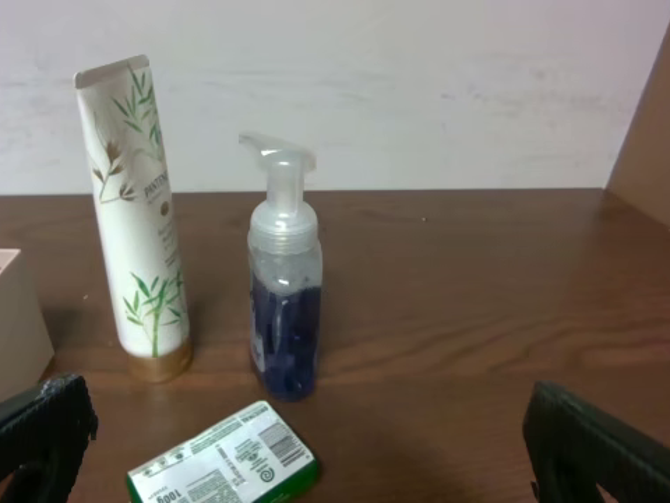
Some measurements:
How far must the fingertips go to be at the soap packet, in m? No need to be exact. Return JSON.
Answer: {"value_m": 0.17}
